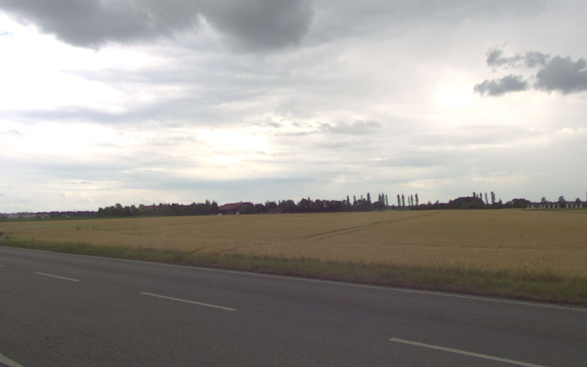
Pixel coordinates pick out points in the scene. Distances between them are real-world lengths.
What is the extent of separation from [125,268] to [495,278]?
433 inches

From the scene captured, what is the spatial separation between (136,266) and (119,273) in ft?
8.64

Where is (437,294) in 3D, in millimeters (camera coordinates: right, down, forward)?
(2793, 2104, 9206)

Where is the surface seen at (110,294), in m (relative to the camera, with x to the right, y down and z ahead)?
(-3.73, 2.20, 9.72)

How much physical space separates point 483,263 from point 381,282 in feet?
15.2

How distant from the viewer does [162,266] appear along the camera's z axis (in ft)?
52.6

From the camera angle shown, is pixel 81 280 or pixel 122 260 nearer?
pixel 81 280

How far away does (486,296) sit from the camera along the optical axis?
8996 millimetres

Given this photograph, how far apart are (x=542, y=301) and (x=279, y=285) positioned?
5330mm

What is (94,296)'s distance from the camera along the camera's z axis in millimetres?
9460

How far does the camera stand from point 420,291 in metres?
9.76

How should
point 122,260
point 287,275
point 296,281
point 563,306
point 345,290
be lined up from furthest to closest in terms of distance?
1. point 122,260
2. point 287,275
3. point 296,281
4. point 345,290
5. point 563,306

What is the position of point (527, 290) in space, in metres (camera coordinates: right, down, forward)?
(4.43, 1.97, 8.97)

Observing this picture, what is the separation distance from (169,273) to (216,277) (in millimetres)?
1906

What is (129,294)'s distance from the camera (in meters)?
9.76

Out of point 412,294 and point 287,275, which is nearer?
point 412,294

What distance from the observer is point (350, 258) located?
55.5 ft

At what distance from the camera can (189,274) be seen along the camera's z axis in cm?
1350

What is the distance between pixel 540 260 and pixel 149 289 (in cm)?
1150

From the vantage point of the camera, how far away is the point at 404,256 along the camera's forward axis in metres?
16.9

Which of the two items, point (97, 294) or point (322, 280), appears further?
point (322, 280)

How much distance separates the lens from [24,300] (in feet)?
29.6

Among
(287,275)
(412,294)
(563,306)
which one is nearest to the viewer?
(563,306)
